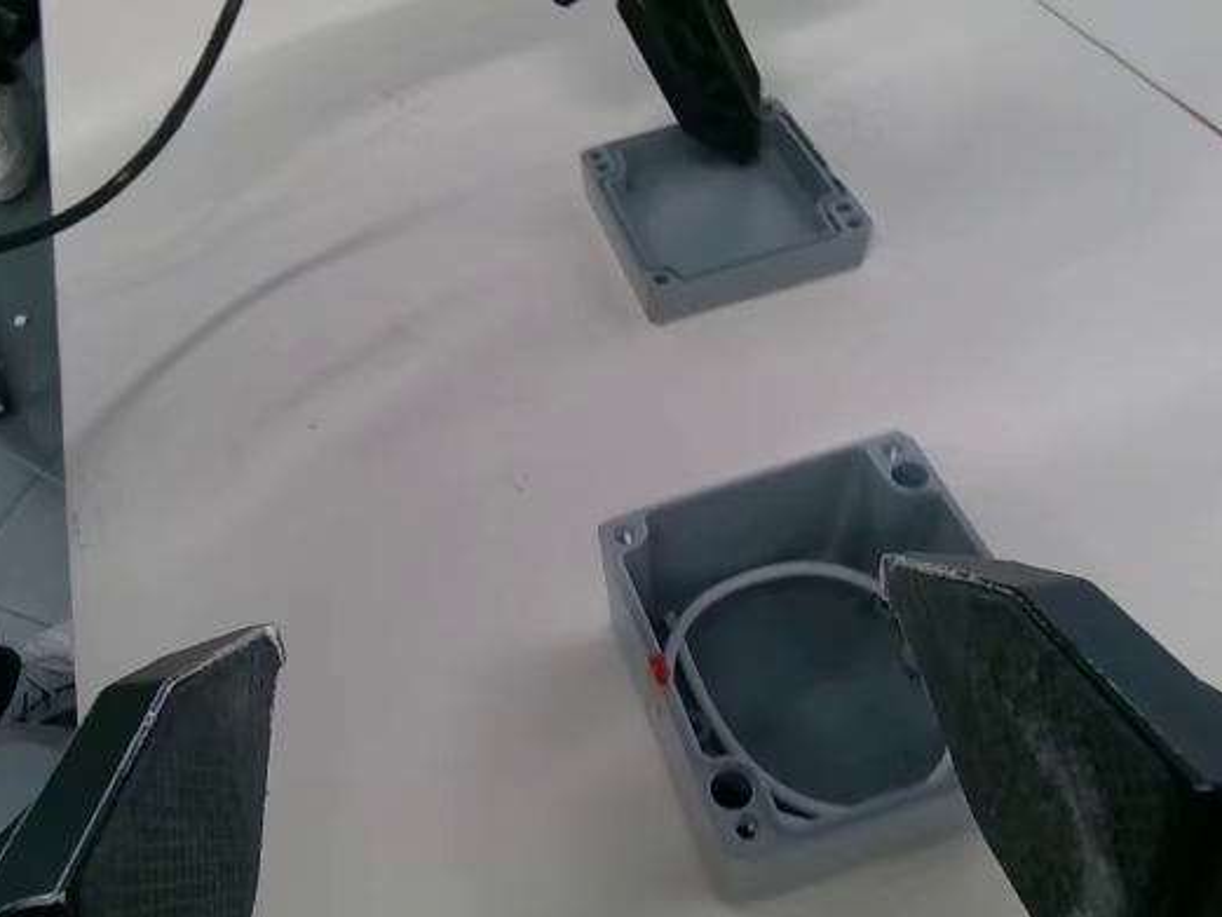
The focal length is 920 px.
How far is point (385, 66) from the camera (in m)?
0.382
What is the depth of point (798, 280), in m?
0.293
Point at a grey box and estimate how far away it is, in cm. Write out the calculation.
Pixel: (709, 233)
Edges: (611, 239), (833, 177)
Size in the image = sqrt((833 - 611)**2 + (239 - 177)**2) = 230 px
Physical size ~ 7.8 cm
Depth = focal length * physical size / size in the image = 920 * 7.8 / 230 = 31.2 cm
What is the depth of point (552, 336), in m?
0.291
